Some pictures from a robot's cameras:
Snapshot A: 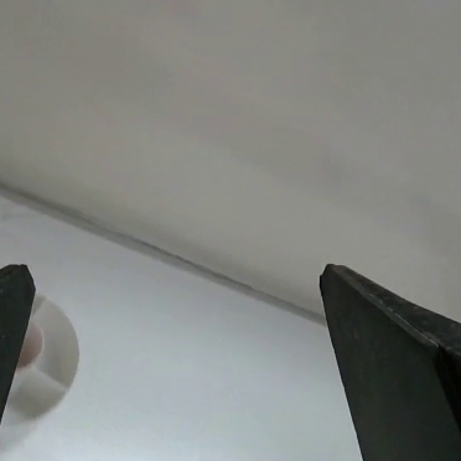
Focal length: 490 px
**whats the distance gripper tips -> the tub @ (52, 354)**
41.8 centimeters

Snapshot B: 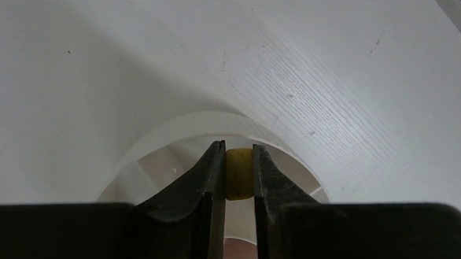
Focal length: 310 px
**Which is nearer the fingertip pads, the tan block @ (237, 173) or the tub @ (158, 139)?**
the tan block

